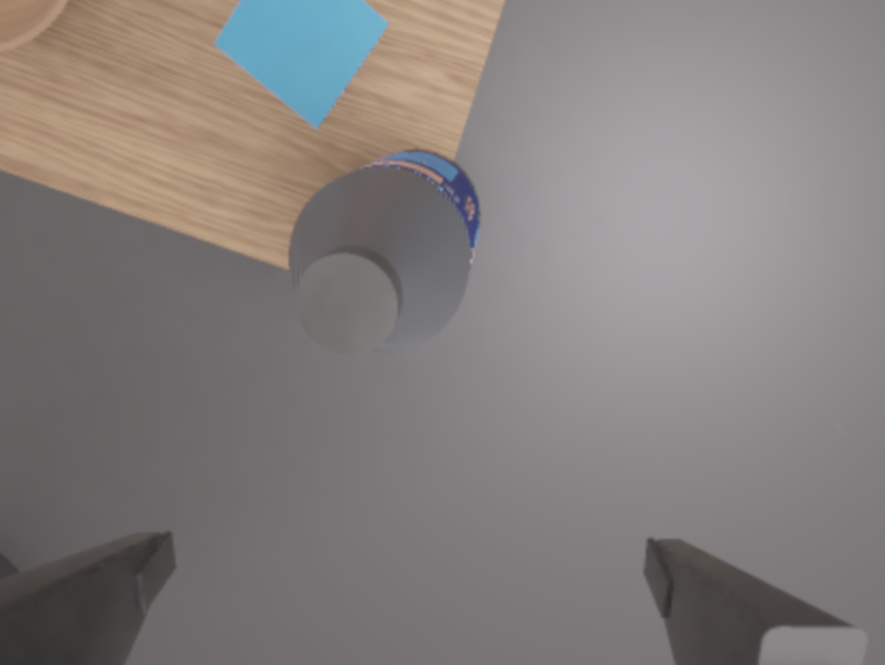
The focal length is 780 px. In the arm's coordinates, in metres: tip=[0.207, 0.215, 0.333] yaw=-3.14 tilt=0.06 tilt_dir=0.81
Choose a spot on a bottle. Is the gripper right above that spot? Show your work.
Bottle: pixel (398, 229)
Spot straight below the gripper: (472, 260)
Error right in the image ≈ -0.018 m
Error up in the image ≈ 0.040 m
Image right, in the arm's axes = (cos(yaw), sin(yaw)) = (cos(-3.14), sin(-3.14)) = (-1.000, -0.002)
Image up, in the arm's axes = (-sin(yaw), cos(yaw)) = (0.002, -1.000)
Move = error right * image right + error up * image up = -0.018 * (-1.000, -0.002) + 0.040 * (0.002, -1.000) = (0.018, -0.040) m
New position = tip + move = (0.207, 0.215) + (0.018, -0.040) = (0.225, 0.175) m
Length of the move = sqrt(0.018^2 + (-0.040)^2) = 0.044 m
Lined up (within 0.02 m)? 0.044 >= 0.02, so no
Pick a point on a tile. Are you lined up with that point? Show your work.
Tile: pixel (300, 31)
Spot straight below the gripper: (472, 260)
Error right in the image ≈ -0.086 m
Error up in the image ≈ 0.110 m
Image right, in the arm's axes = (cos(yaw), sin(yaw)) = (cos(-3.14), sin(-3.14)) = (-1.000, -0.002)
Image up, in the arm's axes = (-sin(yaw), cos(yaw)) = (0.002, -1.000)
Move = error right * image right + error up * image up = -0.086 * (-1.000, -0.002) + 0.110 * (0.002, -1.000) = (0.086, -0.110) m
New position = tip + move = (0.207, 0.215) + (0.086, -0.110) = (0.293, 0.105) m
Length of the move = sqrt(0.086^2 + (-0.110)^2) = 0.140 m
Lined up (within 0.02 m)? 0.140 >= 0.02, so no
